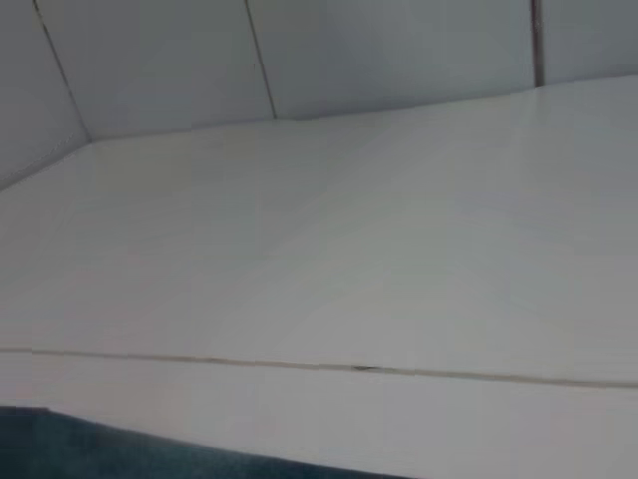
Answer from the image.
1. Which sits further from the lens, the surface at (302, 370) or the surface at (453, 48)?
surface at (453, 48)
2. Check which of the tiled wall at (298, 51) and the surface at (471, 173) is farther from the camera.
tiled wall at (298, 51)
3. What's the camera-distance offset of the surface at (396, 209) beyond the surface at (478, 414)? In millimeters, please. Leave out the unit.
250
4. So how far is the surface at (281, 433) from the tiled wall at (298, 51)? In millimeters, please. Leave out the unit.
641
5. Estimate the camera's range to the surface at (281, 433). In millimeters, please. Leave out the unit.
360
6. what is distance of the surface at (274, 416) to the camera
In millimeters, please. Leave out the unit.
373
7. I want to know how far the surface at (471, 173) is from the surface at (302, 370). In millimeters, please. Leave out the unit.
321
